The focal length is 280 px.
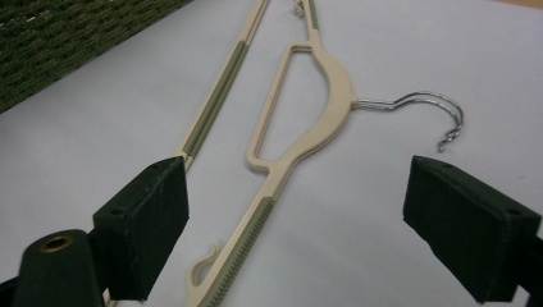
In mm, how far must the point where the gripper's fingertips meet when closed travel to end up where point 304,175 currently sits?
89

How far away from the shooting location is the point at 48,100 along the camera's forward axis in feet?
0.95

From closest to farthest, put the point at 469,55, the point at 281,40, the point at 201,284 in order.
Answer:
the point at 201,284
the point at 469,55
the point at 281,40

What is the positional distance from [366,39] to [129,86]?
25.1 centimetres

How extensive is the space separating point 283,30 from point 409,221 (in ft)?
0.90

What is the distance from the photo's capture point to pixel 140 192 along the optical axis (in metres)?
0.07

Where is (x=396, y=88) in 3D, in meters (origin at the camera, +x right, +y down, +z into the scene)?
(0.109, -0.056, 0.240)

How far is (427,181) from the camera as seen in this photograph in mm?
88

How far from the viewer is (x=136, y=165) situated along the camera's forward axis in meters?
0.22

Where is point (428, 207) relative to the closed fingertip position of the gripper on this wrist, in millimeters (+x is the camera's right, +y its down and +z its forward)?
(41, 11, -24)

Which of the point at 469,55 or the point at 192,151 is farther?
the point at 469,55

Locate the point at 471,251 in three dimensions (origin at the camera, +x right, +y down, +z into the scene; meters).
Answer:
(0.053, 0.026, 0.073)

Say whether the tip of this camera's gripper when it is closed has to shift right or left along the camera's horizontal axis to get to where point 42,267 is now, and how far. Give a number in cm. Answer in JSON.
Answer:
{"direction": "left", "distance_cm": 5.3}

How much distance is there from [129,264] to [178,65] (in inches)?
10.63

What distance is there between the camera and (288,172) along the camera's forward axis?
7.90 inches

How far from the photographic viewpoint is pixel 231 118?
242 mm

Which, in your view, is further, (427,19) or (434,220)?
(427,19)

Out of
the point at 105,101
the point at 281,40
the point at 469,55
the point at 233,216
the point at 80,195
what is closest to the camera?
the point at 233,216

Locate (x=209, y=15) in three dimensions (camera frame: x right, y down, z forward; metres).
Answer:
(-0.079, -0.177, 0.356)

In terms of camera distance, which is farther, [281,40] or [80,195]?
[281,40]

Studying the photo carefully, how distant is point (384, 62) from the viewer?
0.26 m

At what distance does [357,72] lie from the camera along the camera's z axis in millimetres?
259

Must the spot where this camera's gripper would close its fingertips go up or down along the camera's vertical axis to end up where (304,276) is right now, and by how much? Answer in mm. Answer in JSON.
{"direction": "down", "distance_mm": 65}

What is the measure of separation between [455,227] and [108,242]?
9.1 cm

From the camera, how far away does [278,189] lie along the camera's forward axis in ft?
0.63

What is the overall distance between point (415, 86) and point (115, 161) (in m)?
0.26

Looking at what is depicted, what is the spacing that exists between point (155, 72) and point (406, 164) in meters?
0.26
